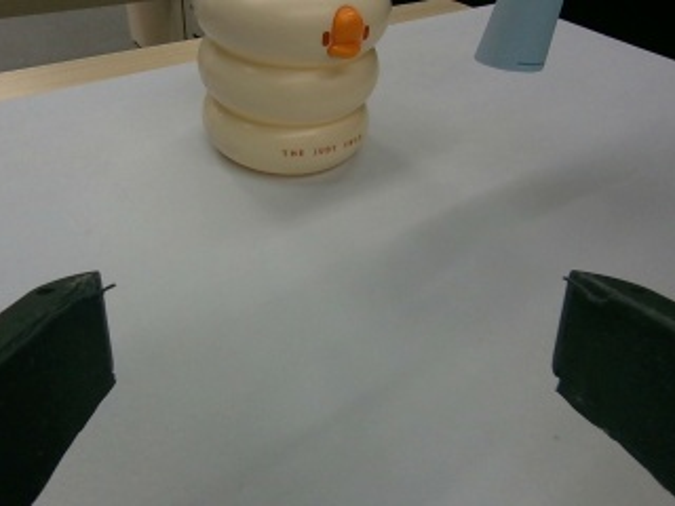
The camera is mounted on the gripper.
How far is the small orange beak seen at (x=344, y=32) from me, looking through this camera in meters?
0.212
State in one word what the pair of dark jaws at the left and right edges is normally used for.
Gripping
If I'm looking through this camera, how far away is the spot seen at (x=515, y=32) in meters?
0.209
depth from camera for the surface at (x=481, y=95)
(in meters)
0.387
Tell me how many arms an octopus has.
An octopus has eight arms.
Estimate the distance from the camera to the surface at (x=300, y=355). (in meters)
0.190
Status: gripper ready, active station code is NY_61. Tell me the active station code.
The active station code is NY_61.
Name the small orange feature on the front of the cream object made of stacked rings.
A duck-like beak
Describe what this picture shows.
A cream, ringed, duck-like object and a light blue tapered object are on a white surface, with two dark gripper jaws in the foreground.
